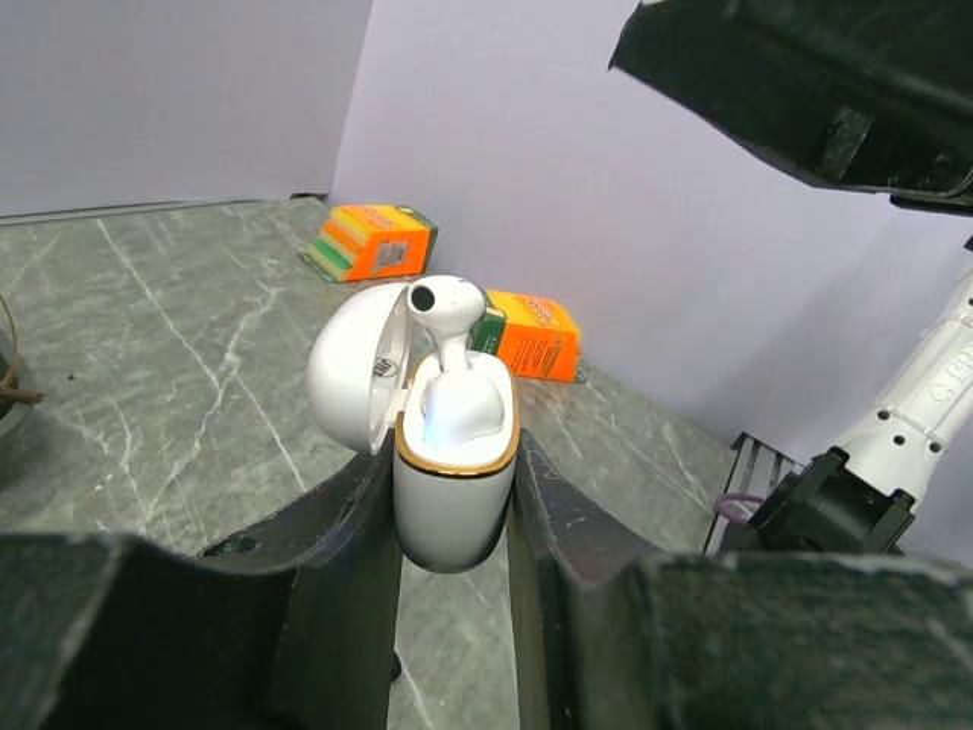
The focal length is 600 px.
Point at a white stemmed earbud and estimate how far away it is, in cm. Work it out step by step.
Location: (461, 399)
Edges: (447, 275), (465, 442)
Size in pixels = √((465 − 447)² + (442 − 275)²) = 168 px
Actual size ≈ 3.4 cm
Distance from the camera = focal length × actual size / size in pixels = 600 × 3.4 / 168 = 12.1 cm
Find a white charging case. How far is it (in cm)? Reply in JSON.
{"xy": [450, 493], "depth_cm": 11.6}
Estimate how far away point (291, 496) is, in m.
0.43
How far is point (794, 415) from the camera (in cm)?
70.9
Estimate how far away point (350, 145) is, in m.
0.91
